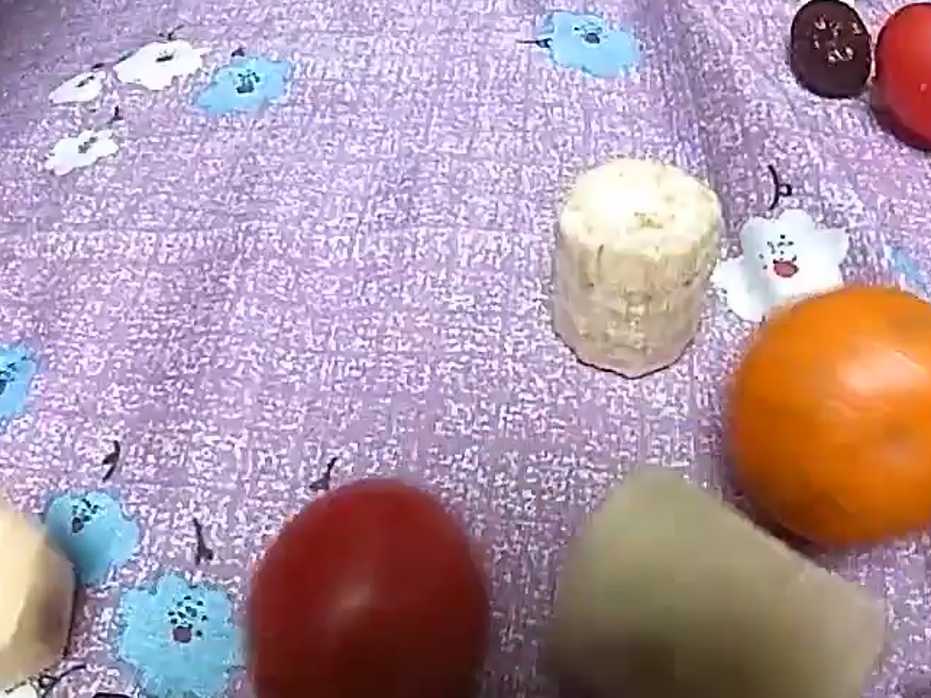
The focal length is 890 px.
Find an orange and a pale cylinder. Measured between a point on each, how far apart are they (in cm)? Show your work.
Orange: pixel (857, 414), depth ≈ 10.8 cm
Pale cylinder: pixel (713, 627), depth ≈ 9.4 cm
Gap in the image plane ≈ 3.2 cm
Depth gap = 10.8 − 9.4 = 1.4 cm
Distance = √(gap in the image plane² + depth gap²) = √(3.2² + 1.4²) = 3.5 cm
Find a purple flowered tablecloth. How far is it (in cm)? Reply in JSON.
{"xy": [351, 248], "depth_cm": 16.2}
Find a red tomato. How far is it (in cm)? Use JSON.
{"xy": [368, 613], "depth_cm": 9.7}
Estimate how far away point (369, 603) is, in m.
0.097
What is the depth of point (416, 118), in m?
0.185
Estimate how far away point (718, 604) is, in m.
0.095
